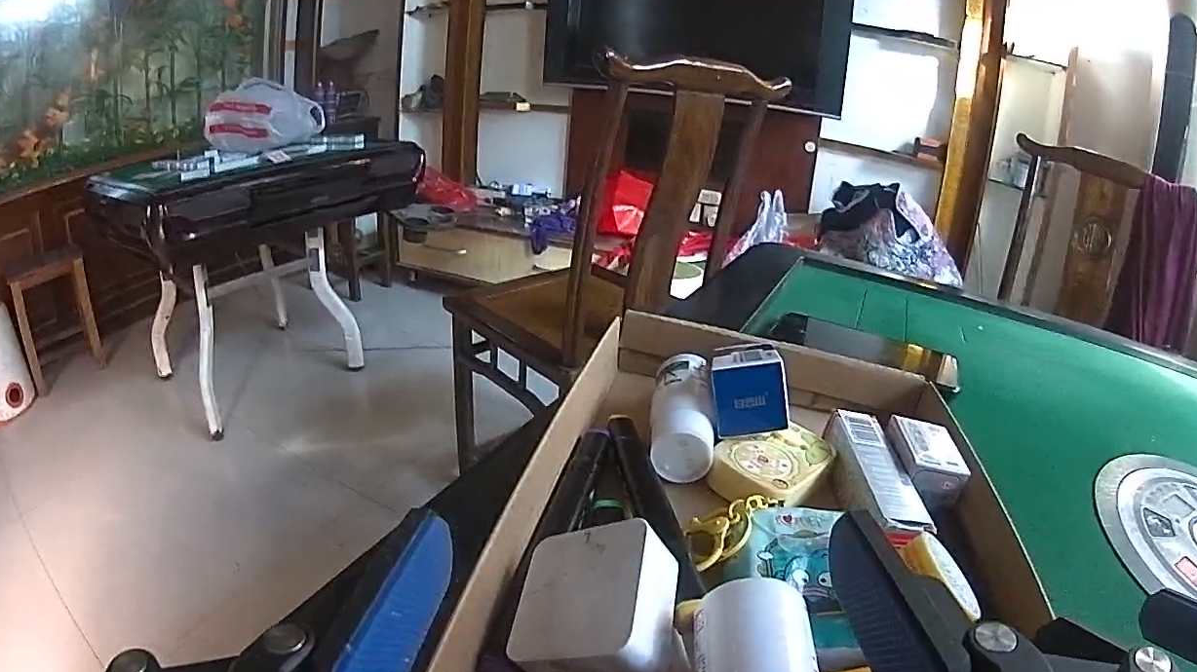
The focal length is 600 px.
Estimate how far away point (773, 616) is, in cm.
15.2
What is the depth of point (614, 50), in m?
2.176
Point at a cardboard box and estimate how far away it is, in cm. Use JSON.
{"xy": [500, 552], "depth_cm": 19.0}
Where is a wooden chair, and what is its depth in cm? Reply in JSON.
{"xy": [646, 241], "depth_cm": 100.4}
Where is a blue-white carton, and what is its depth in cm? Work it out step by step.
Pixel: (749, 389)
Edges: (712, 396), (786, 386)
Size in pixels = √((786 - 712)² + (396 - 386)²) = 75 px
Physical size ≈ 3.5 cm
Distance from the camera = focal length · physical size / size in pixels = 600 · 3.5 / 75 = 28.0 cm
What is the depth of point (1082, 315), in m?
1.081
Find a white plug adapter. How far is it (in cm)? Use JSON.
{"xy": [595, 606], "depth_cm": 16.3}
